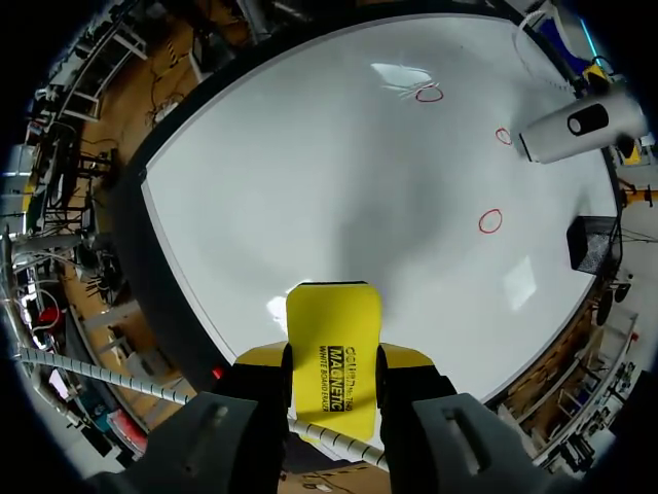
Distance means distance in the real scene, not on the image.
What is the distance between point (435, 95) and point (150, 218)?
403 mm

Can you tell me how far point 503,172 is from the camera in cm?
18.9

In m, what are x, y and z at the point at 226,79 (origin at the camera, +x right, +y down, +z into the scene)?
(-0.146, -0.233, 0.197)

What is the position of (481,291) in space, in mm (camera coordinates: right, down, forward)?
(170, 46, 205)

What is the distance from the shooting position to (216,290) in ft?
0.732

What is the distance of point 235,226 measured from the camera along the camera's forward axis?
214 mm

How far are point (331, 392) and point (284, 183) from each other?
187 mm

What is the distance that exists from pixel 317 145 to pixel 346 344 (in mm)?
186

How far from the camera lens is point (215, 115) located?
0.203 meters

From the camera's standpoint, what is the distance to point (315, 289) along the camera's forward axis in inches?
3.94

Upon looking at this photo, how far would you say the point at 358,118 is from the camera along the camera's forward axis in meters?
0.196

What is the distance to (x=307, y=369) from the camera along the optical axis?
0.307ft

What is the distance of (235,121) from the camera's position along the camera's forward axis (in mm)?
203

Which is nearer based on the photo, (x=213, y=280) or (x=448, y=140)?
(x=448, y=140)

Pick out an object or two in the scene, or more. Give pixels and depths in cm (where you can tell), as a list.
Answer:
- yellow eraser (331, 349): 9.5 cm
- probe (571, 130)

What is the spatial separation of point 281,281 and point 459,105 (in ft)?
0.958
